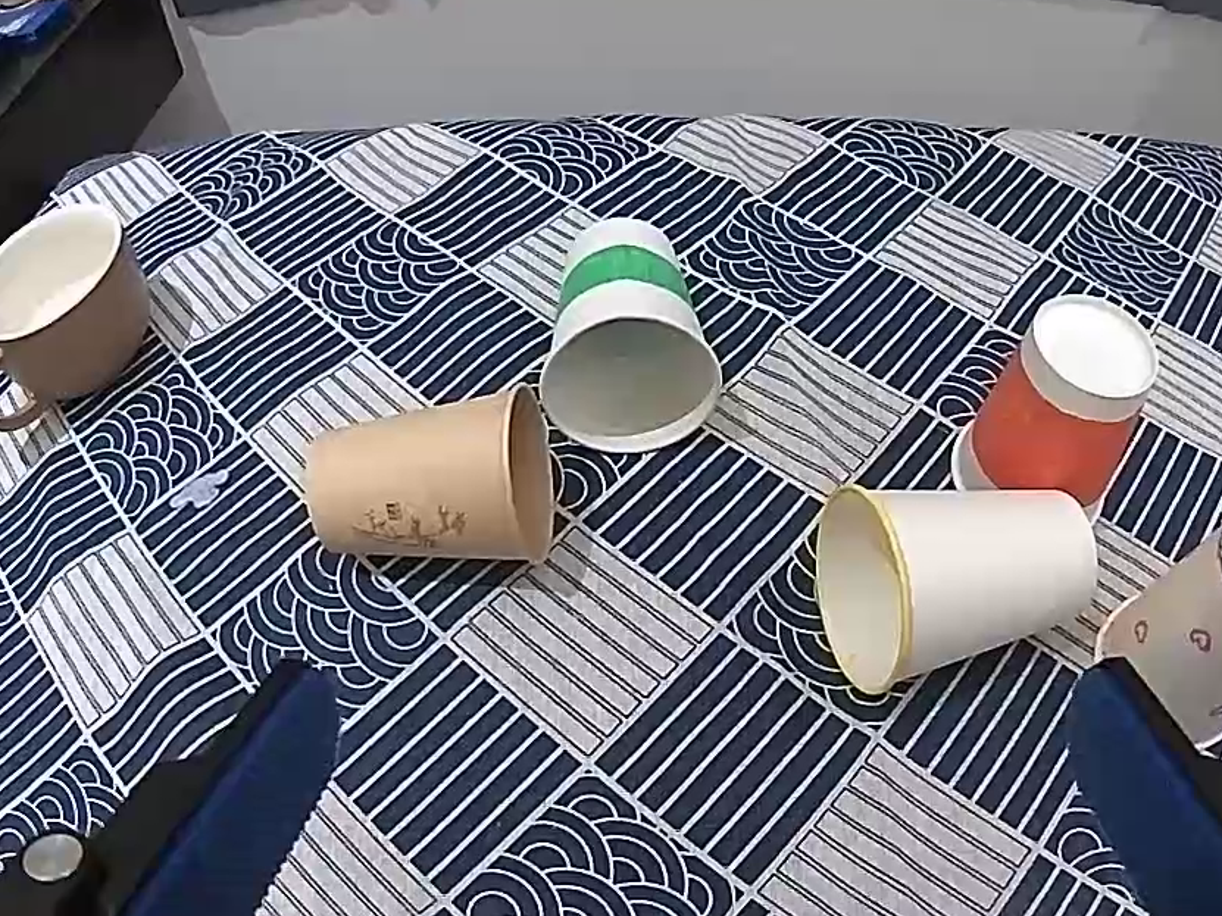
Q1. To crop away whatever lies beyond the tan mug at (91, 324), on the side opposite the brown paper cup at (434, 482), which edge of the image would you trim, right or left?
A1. Left

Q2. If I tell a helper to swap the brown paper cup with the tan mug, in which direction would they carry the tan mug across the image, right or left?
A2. Right

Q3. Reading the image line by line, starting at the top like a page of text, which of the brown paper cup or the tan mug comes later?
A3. The brown paper cup

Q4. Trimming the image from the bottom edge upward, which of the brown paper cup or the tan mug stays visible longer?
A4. The tan mug

